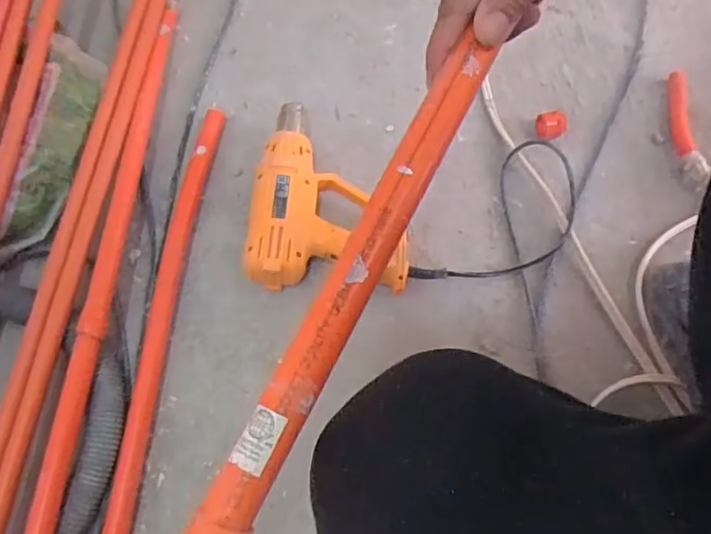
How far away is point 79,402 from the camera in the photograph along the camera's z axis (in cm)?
60.0

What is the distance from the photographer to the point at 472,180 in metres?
0.75

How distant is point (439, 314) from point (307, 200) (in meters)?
0.21

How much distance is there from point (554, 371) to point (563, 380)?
0.046 ft

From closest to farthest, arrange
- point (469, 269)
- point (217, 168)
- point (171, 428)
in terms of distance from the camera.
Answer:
point (171, 428) → point (469, 269) → point (217, 168)

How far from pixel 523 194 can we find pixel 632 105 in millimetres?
228

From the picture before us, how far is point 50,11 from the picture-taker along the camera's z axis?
92.7 cm

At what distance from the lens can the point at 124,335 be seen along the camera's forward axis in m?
0.66

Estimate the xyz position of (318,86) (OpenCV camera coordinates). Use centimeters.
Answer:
(-5.1, -25.3, 78.7)

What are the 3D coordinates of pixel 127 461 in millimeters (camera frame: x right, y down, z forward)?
(-247, 210, 608)

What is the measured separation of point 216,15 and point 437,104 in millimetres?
667

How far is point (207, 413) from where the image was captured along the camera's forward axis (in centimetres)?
63.3

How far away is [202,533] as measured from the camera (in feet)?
0.79

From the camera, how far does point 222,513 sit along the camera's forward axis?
241 millimetres

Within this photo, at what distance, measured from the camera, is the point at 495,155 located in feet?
2.46

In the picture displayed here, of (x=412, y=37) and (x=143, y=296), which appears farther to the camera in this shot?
(x=412, y=37)

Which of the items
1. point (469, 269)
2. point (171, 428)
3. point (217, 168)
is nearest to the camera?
point (171, 428)

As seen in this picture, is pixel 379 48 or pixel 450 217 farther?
pixel 379 48

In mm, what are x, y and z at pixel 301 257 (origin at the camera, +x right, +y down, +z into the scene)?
(-61, -11, 645)

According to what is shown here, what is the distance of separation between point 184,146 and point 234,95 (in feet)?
0.35

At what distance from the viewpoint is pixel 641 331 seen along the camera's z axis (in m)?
0.66

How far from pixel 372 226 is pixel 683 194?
0.63 metres

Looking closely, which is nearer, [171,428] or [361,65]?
[171,428]
